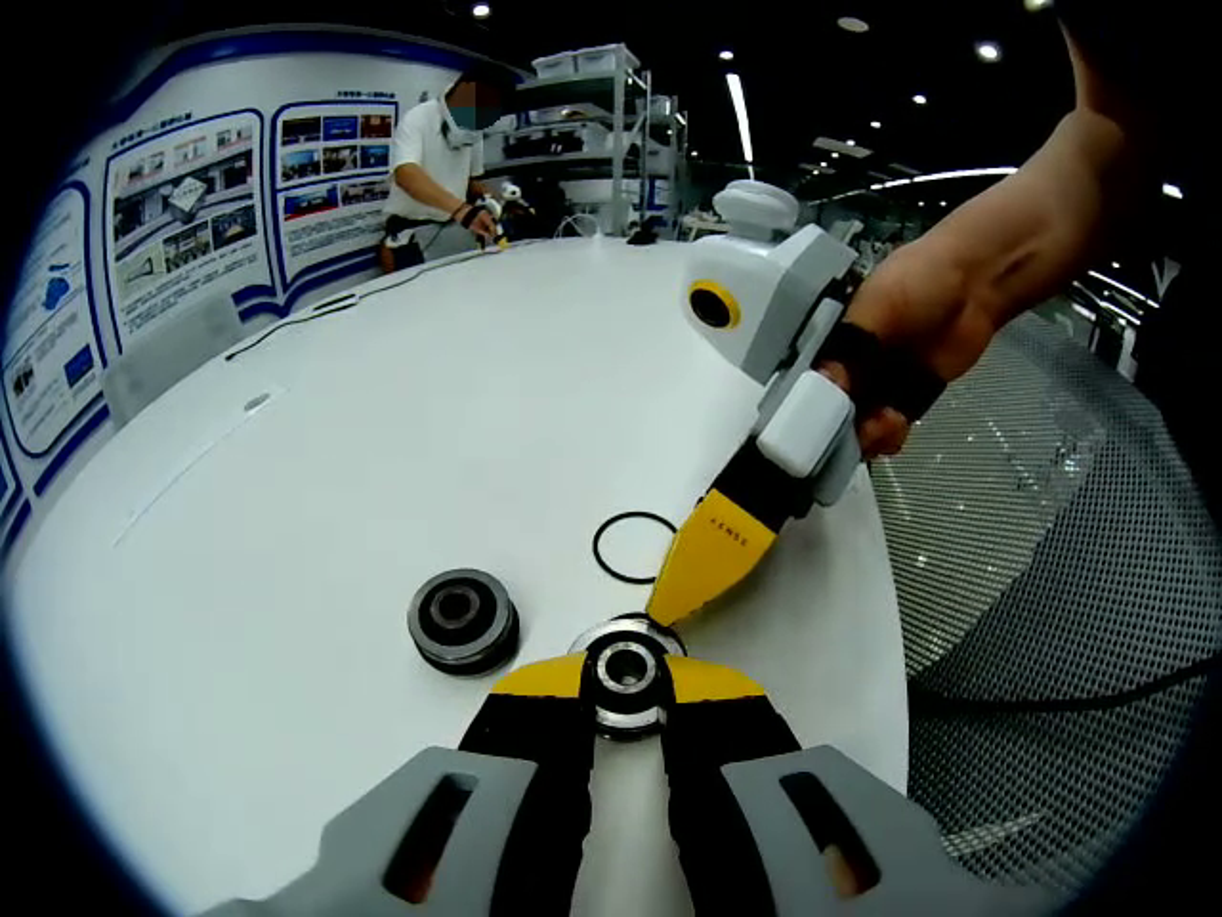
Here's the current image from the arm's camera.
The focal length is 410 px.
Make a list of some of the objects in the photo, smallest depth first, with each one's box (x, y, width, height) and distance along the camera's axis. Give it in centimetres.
1. white storage bin: [559, 178, 81, 28], 217.1 cm
2. white storage bin: [647, 141, 29, 31], 268.2 cm

